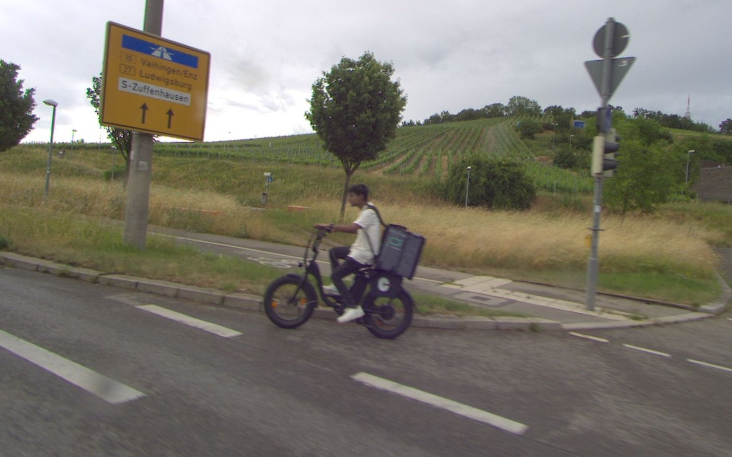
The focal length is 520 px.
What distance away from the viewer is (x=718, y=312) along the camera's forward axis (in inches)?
350

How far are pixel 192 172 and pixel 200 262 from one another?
50250 mm

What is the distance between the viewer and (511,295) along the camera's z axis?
9.00 m

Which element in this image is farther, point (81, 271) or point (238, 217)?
point (238, 217)

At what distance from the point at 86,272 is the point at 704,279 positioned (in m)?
13.9

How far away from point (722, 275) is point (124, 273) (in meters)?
15.6

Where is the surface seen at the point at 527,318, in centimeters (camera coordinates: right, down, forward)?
(219, 117, 692)

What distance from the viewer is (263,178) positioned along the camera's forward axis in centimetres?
5036

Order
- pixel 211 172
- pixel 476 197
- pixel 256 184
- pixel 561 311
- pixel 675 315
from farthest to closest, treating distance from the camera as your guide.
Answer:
pixel 211 172, pixel 256 184, pixel 476 197, pixel 675 315, pixel 561 311

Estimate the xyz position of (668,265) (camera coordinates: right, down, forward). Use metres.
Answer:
(8.12, 0.98, 13.35)

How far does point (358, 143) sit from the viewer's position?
17.3 metres

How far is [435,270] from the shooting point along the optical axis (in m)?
11.3

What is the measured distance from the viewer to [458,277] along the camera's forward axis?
34.6ft

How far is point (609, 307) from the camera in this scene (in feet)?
28.0

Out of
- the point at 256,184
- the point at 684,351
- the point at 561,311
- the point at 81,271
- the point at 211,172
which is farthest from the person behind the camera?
the point at 211,172

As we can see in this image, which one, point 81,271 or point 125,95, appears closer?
point 81,271

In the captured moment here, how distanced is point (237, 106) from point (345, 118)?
20.8ft

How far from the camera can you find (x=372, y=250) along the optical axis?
18.8 feet

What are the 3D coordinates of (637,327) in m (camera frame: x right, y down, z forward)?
(3.99, 1.40, 7.35)

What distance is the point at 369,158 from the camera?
18580 millimetres

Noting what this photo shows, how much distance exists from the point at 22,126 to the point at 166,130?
92.6 ft

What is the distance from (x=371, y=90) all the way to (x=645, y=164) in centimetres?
1812

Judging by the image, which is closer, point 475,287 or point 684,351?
point 684,351
